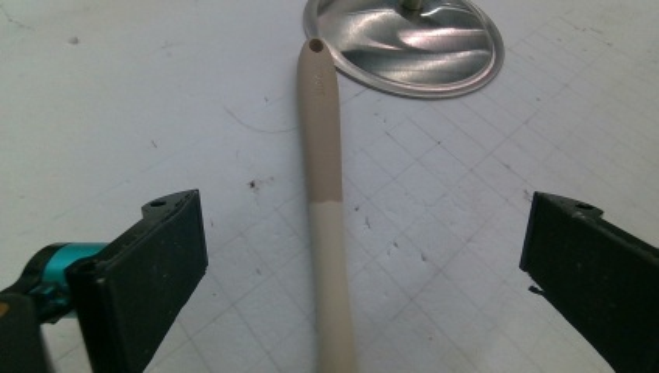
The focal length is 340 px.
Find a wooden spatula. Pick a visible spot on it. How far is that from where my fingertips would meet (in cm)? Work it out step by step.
Where the fingertips would meet: at (360, 205), depth ≈ 11.2 cm
Wooden spatula: at (325, 193), depth ≈ 16.2 cm
Ahead = object depth − fingertip depth = 16.2 − 11.2 = 5.0 cm
Right of the fingertips ≈ -1.2 cm
Down from the fingertips ≈ -0.3 cm
Total distance = √(ahead² + right² + down²) = √(5.0² + (-1.2)² + (-0.3)²) = 5.2 cm
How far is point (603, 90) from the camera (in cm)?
23.5
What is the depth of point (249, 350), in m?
0.12
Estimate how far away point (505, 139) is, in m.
0.20
